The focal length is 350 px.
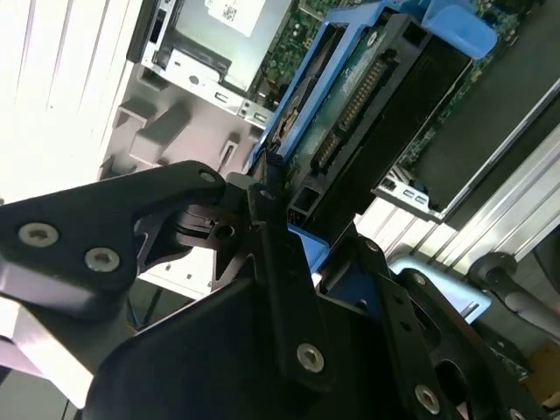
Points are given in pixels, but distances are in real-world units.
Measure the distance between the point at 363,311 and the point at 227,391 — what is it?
0.163 feet

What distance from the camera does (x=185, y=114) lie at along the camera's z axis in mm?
463

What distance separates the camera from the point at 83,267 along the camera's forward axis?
0.215 ft

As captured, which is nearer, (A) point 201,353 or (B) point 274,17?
(A) point 201,353

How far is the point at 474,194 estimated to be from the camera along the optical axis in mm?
345

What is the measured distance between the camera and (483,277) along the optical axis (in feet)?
1.976

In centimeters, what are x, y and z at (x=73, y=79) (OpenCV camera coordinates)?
(-27.0, -16.9, 45.2)

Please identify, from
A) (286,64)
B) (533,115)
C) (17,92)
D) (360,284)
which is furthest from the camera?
(17,92)

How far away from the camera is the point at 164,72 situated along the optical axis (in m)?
0.290

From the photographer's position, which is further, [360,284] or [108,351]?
[360,284]

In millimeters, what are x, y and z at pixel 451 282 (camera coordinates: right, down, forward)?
(293, 127, 585)

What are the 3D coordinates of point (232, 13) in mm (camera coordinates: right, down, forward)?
(-38, -158, 280)

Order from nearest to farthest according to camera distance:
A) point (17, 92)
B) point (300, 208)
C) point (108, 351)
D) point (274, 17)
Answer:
point (108, 351) → point (300, 208) → point (274, 17) → point (17, 92)

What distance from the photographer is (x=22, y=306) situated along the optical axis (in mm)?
64

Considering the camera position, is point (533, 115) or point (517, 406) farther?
point (533, 115)

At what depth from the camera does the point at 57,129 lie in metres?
0.485

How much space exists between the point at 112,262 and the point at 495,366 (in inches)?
3.94

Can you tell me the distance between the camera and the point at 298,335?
0.226 ft

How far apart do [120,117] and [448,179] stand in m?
0.403

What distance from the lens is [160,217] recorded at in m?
0.094

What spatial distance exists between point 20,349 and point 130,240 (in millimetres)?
29

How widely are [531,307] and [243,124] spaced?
1.690 feet

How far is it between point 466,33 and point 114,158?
49.6 cm
